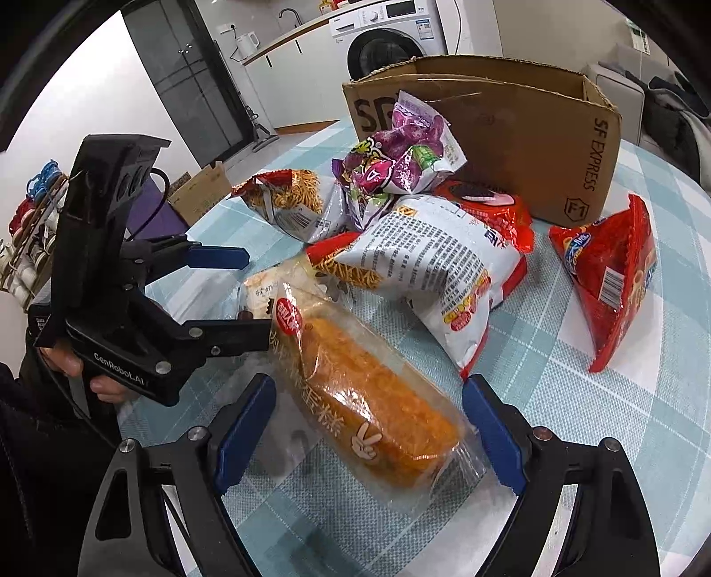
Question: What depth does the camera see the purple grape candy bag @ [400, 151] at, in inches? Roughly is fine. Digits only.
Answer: 7

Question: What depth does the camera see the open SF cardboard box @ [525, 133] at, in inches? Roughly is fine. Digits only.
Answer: 6

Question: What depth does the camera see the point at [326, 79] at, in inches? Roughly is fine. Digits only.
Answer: 62

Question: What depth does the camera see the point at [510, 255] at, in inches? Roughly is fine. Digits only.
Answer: 6

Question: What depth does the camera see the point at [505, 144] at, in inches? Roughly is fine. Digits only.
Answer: 6

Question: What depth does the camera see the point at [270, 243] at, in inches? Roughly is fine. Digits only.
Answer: 11

